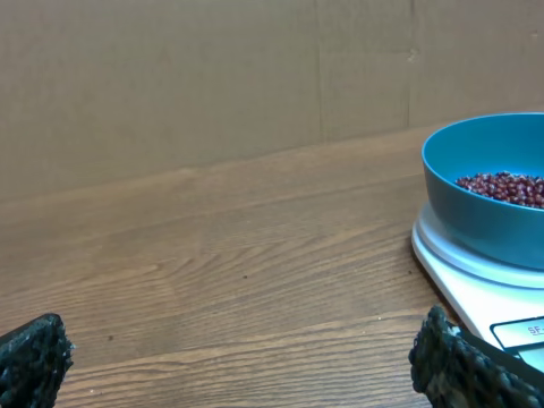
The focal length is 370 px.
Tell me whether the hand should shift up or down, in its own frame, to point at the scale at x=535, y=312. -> To aim directly at the scale at x=535, y=312, the end effector must shift, in its own frame, down.
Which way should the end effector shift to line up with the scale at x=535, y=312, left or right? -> Horizontally, the scale at x=535, y=312 is offset from the gripper to the right.
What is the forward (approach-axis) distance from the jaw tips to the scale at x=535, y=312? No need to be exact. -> In the pointing direction, the distance still to close between the jaws and the scale at x=535, y=312 is 5 in.
